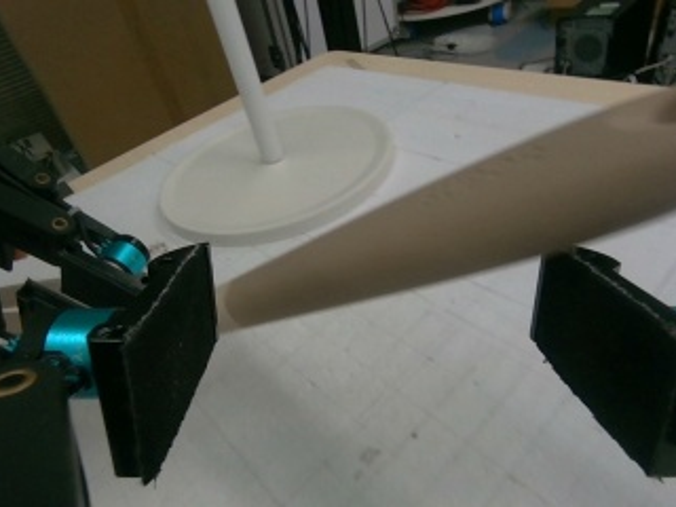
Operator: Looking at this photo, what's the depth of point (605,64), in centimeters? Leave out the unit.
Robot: 141.2
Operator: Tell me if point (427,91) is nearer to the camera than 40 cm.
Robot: Nope
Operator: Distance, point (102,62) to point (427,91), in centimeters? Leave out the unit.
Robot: 142.8
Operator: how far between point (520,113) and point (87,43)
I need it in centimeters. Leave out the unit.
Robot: 153.5
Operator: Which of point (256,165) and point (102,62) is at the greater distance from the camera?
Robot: point (102,62)
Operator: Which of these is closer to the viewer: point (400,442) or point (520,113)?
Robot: point (400,442)
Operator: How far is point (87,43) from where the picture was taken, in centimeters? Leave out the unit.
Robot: 145.3
